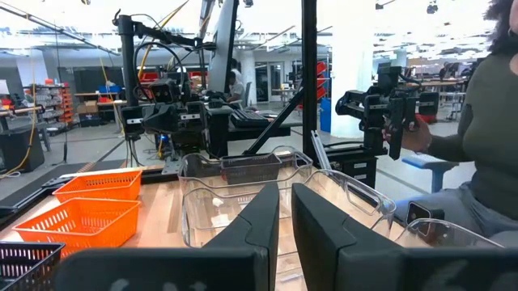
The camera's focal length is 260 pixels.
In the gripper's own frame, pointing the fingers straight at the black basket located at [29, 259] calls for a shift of 12.7 inches left and 8.1 inches down.
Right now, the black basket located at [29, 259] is 16.7 inches from the gripper tips.
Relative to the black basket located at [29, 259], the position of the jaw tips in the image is higher.
